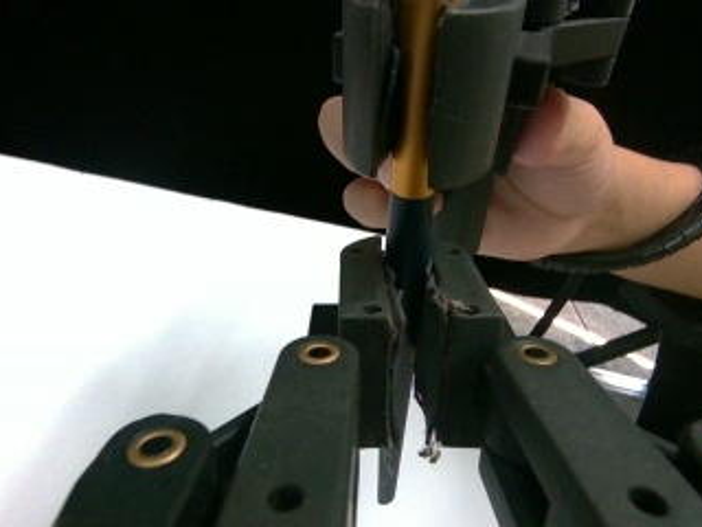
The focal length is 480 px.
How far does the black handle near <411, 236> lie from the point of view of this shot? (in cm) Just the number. 9.1
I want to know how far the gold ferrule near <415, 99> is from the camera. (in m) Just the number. 0.071
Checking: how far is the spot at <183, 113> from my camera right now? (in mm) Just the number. 1122
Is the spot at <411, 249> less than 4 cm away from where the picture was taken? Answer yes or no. No
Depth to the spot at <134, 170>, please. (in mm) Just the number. 1221
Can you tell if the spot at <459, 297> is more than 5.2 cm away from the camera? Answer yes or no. Yes
